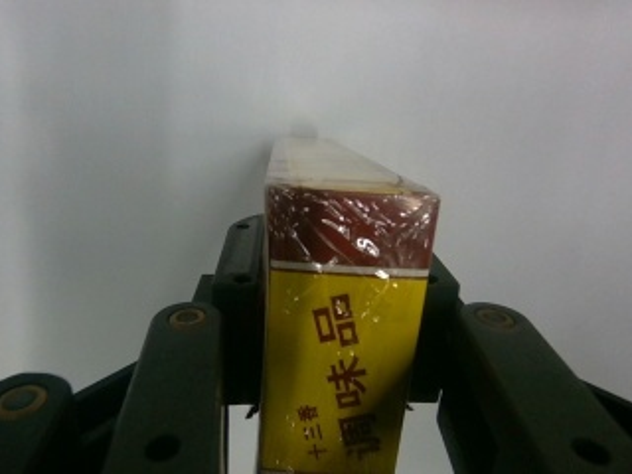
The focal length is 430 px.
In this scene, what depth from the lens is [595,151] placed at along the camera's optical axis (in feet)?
0.656

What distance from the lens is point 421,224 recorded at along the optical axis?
0.216 ft

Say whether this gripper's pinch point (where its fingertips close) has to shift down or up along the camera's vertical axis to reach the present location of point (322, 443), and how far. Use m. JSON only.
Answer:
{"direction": "down", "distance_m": 0.027}

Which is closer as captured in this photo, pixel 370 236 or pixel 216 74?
pixel 370 236

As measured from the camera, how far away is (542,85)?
19.1 cm

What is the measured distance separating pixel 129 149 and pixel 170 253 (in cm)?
5.1

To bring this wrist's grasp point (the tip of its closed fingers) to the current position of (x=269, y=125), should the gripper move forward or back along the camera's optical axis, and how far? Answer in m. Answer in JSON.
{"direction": "forward", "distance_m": 0.071}

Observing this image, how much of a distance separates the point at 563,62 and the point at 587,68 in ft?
0.035

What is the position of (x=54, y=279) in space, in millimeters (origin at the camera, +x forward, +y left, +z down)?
(195, 126, 20)

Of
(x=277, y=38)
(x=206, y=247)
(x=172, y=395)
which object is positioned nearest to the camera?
(x=172, y=395)

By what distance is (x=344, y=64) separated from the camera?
181mm

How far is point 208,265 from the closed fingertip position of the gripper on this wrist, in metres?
0.099

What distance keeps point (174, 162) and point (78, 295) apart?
81 millimetres

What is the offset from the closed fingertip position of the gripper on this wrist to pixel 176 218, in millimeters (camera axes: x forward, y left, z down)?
(78, 63, -16)

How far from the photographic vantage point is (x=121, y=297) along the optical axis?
0.199 metres

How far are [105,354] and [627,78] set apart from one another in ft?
0.881

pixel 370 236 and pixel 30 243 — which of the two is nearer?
pixel 370 236

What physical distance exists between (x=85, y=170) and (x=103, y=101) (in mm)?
32

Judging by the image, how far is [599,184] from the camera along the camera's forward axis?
204mm

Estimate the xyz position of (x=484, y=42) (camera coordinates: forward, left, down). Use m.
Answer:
(0.184, -0.069, -0.081)

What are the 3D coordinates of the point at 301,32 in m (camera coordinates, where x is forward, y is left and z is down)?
(0.177, 0.006, -0.084)

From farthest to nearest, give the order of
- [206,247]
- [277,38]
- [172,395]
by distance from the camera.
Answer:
[206,247] → [277,38] → [172,395]

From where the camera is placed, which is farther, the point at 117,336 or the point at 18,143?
the point at 117,336

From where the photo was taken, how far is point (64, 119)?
0.581 ft

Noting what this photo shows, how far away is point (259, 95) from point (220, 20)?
3.4cm

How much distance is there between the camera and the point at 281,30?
0.576 feet

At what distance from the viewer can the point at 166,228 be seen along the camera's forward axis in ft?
0.632
